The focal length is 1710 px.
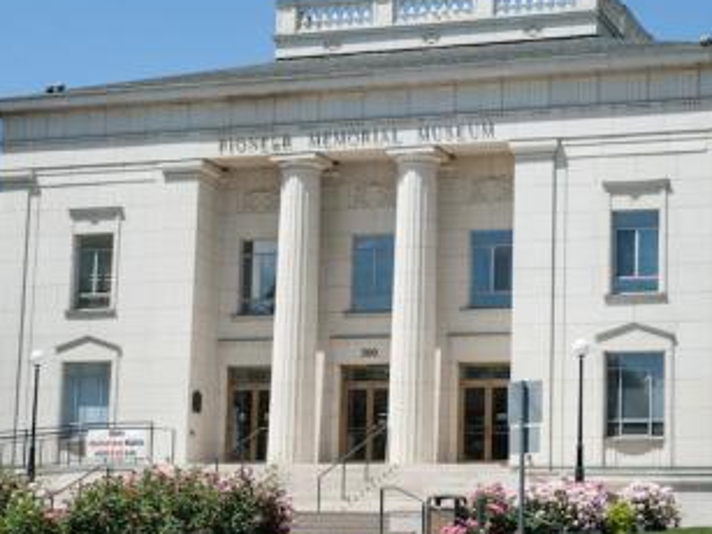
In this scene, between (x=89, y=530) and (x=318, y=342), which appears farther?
(x=318, y=342)

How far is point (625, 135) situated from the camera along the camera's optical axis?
45.7 meters

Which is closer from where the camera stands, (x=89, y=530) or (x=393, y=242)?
(x=89, y=530)

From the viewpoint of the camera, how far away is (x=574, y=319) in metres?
45.4

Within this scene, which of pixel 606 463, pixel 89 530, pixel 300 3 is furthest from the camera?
pixel 300 3

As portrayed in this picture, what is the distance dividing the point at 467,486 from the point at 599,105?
10948 mm

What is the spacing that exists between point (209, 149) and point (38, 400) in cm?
884

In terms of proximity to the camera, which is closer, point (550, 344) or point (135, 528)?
point (135, 528)

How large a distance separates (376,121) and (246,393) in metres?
8.85

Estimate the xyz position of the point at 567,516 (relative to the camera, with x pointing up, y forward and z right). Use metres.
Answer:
(-5.28, 36.14, 4.47)

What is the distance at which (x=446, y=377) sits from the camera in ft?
157

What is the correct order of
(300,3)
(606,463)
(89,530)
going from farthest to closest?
1. (300,3)
2. (606,463)
3. (89,530)

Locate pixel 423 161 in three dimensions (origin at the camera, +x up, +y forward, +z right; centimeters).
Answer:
(295, 4766, 188)

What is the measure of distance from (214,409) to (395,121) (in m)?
9.93

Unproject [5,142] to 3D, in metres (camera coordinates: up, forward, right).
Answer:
(3.78, 52.28, -10.66)

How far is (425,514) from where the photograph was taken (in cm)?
3428

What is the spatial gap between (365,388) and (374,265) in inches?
140

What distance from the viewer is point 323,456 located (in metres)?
48.4

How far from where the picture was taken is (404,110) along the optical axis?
4800 cm

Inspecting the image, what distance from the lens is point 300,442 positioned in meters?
47.8

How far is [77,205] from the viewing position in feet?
168

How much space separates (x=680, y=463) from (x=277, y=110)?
15434 mm

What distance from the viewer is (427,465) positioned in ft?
148
